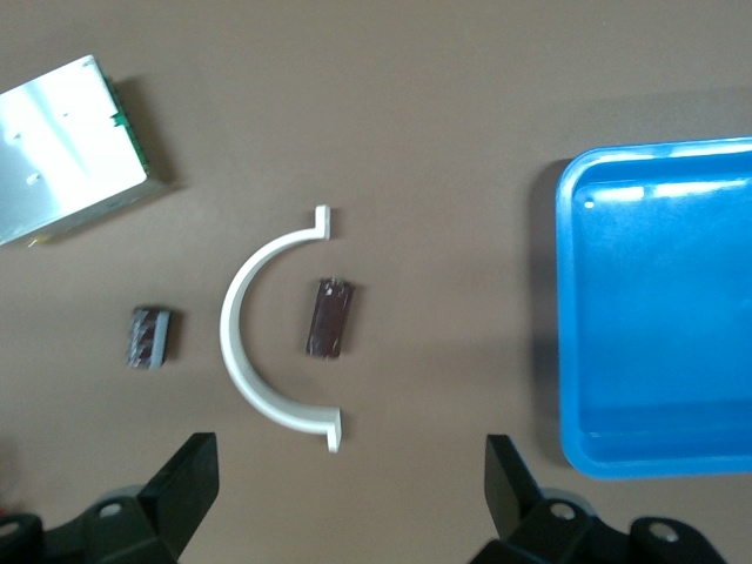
Input: Please tell me how long the electrolytic capacitor at pixel (335, 293) is. Answer in cm. Spell it out.
Output: Six centimetres.
Input: how far is it the blue tray at pixel (653, 217) to the electrolytic capacitor at pixel (335, 293)
Answer in cm. Spell it out.
Output: Twenty-seven centimetres.
Input: Across, is the electrolytic capacitor at pixel (335, 293) bigger than 1 centimetre? Return a boolean.
Output: True
